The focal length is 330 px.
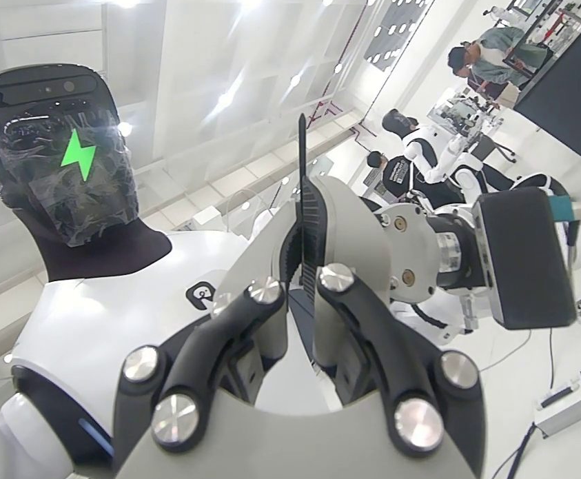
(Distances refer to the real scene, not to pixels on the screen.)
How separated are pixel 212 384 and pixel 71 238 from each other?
1.356 ft

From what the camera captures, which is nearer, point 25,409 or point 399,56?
point 25,409

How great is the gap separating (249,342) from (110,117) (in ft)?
1.450

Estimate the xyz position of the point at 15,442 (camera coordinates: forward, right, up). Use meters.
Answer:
(0.312, -0.257, -0.193)

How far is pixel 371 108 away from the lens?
23.322 feet

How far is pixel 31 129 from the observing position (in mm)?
356

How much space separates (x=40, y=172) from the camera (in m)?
0.361

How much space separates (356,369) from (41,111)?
0.452m

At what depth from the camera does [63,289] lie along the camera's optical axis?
0.392m

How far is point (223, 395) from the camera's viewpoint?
70mm

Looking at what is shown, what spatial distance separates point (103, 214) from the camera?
41.2 centimetres

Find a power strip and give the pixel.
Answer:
(569,404)

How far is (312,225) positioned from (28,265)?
5.021m

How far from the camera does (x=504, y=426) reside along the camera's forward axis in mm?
1541

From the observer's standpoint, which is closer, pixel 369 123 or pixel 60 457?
pixel 60 457

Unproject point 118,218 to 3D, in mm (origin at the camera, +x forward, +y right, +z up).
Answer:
(425, -216, 26)

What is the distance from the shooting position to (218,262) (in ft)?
1.409

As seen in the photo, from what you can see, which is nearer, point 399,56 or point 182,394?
point 182,394
